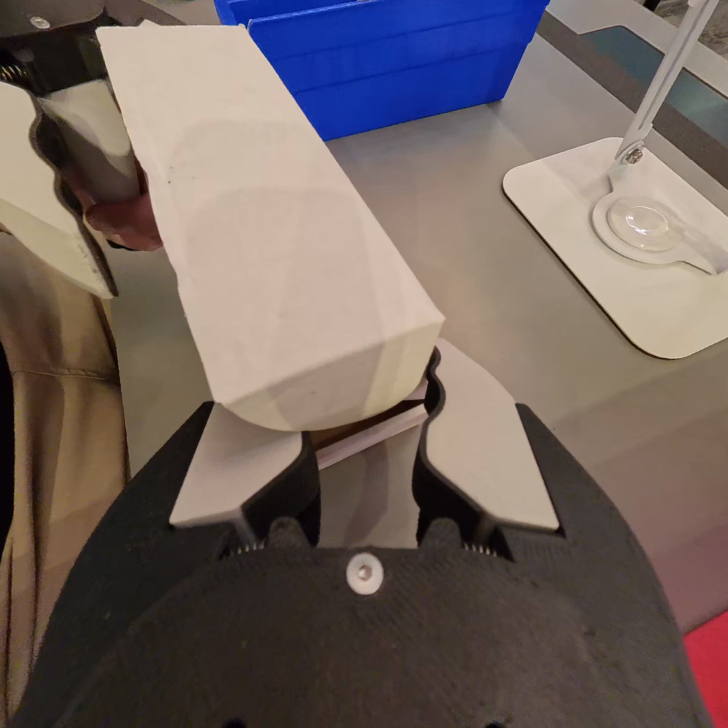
Tell me the distance between the blue bin at (394, 71) and the surface at (215, 126). Round it. Spell it out. -> Thirty centimetres.
Estimate the true distance between the surface at (16, 505) and the surface at (113, 228). Round it. Spell it out. -> Eighteen centimetres.
Which has the larger depth value, the surface at (380, 530) or the blue bin at (394, 71)? -> The blue bin at (394, 71).
